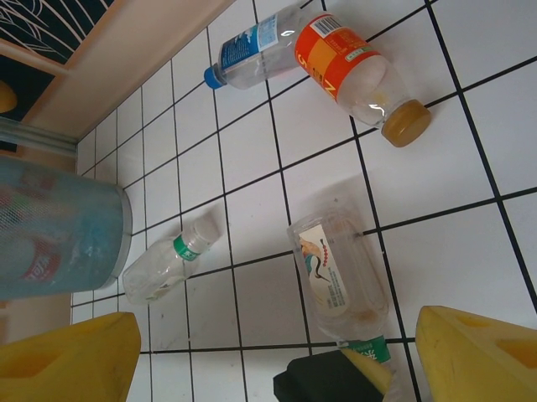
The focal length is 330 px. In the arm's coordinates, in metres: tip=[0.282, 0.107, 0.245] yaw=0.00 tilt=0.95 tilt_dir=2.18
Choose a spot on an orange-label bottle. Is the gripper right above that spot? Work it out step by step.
Orange-label bottle: pixel (329, 49)
Going straight down, the gripper lands at: (455, 301)
Error right in the picture ≈ -0.057 m
Error up in the picture ≈ 0.228 m
Picture right, in the arm's axes = (cos(yaw), sin(yaw)) = (cos(0.00), sin(0.00)) = (1.000, 0.000)
Picture up, in the arm's axes = (-sin(yaw), cos(yaw)) = (0.000, 1.000)
Move = error right · picture right + error up · picture up = -0.057 · (1.000, 0.000) + 0.228 · (0.000, 1.000) = (-0.057, 0.228) m
Goal = tip + move = (0.282, 0.107) + (-0.057, 0.228) = (0.225, 0.335) m
Length of the move = √((-0.057)² + 0.228²) = 0.235 m
Lined up (within 0.02 m)? 0.235 ≥ 0.02, so no
